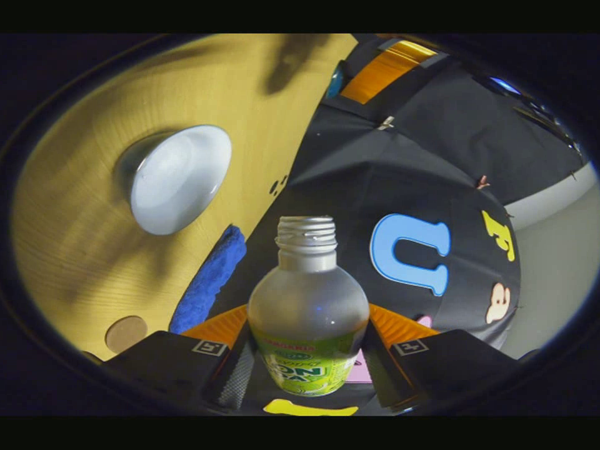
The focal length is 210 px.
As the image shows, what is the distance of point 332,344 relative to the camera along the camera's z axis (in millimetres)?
74

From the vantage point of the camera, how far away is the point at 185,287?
0.880 feet

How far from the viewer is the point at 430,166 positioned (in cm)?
53.6

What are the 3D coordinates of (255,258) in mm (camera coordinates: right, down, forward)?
(-127, 108, 551)

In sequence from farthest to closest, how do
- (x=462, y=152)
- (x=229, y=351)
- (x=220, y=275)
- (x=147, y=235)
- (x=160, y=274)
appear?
(x=462, y=152) → (x=220, y=275) → (x=160, y=274) → (x=147, y=235) → (x=229, y=351)

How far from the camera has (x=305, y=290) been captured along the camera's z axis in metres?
0.081

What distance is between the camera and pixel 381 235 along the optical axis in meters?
0.561

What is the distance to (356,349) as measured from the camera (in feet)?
0.280

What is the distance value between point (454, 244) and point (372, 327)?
2.101 ft

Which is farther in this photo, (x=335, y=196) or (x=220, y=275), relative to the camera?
(x=335, y=196)

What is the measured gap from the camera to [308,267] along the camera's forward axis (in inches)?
3.43

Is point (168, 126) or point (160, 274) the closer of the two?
point (168, 126)

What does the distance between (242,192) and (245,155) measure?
0.088 m

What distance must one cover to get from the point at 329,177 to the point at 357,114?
30.4 centimetres

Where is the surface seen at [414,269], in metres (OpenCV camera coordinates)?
(0.356, 0.155, 0.533)

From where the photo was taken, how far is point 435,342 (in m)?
0.057

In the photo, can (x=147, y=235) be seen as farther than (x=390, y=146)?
No

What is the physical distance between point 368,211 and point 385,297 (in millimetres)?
323

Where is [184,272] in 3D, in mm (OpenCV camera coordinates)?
(-168, 77, 244)

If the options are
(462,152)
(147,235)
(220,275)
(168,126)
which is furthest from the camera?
(462,152)

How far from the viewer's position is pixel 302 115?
386 millimetres

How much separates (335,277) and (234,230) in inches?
11.70

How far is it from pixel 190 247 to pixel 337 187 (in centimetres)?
50.1
